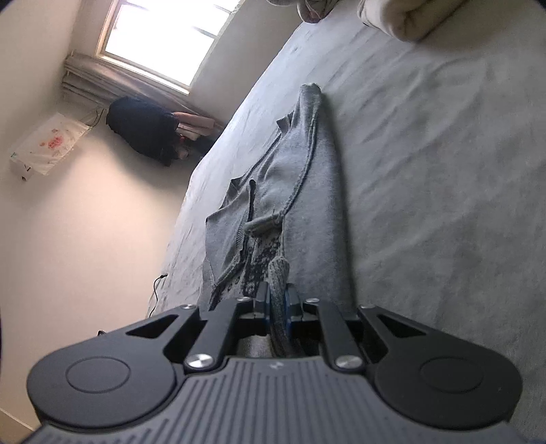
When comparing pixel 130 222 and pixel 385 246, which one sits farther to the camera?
pixel 130 222

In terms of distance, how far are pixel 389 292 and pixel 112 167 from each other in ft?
8.216

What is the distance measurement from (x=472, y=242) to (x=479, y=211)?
0.045ft

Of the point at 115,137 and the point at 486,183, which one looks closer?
the point at 486,183

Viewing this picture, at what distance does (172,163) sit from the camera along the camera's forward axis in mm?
2408

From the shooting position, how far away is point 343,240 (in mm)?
142

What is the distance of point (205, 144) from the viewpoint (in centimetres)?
242.2

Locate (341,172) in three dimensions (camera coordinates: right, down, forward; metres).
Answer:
(0.051, -0.042, 0.187)

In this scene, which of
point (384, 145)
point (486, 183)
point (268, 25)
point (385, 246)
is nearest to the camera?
point (486, 183)

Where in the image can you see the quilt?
[403,17]

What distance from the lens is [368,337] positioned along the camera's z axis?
7.4 cm

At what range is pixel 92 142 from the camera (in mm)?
1922

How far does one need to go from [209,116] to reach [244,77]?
0.558m

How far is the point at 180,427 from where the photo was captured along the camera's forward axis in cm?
3.4

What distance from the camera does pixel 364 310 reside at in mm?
83

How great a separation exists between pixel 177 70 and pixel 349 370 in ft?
9.077

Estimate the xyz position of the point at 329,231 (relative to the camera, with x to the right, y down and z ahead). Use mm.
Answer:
(32, 3, 150)

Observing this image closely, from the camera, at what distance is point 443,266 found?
8.8 centimetres
